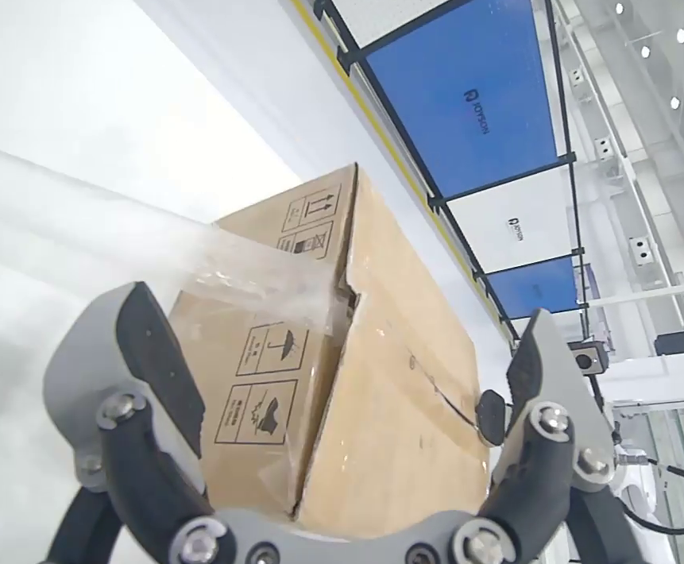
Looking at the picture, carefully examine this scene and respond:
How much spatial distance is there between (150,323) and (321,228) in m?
0.178

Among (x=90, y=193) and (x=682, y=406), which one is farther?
(x=682, y=406)

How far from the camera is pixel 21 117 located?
0.799ft

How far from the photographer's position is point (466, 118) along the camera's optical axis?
2.622m

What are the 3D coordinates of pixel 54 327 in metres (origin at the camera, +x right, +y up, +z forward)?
(-0.184, -0.029, 0.235)

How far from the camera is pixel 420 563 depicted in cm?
5.9

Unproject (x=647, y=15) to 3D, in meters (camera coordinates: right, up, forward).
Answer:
(4.883, 4.285, 5.728)

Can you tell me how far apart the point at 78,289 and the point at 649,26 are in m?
8.552

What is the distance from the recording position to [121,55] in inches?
12.53

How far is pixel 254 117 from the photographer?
1.491 metres

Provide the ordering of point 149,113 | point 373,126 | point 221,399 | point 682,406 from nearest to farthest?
point 221,399 → point 149,113 → point 373,126 → point 682,406

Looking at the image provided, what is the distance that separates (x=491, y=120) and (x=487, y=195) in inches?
30.99

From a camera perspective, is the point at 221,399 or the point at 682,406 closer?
the point at 221,399

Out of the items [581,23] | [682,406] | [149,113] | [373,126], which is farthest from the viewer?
[581,23]

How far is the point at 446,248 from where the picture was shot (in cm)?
356.3

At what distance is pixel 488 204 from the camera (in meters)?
3.348

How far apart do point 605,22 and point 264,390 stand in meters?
8.833

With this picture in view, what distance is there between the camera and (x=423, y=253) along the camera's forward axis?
9.767 feet

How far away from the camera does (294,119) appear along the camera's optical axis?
5.715 feet

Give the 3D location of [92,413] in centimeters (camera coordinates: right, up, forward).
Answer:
(-5.2, -2.7, 7.6)

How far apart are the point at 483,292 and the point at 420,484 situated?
4591mm

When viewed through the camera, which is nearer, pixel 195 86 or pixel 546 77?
pixel 195 86

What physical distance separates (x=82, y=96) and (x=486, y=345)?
14.428 feet
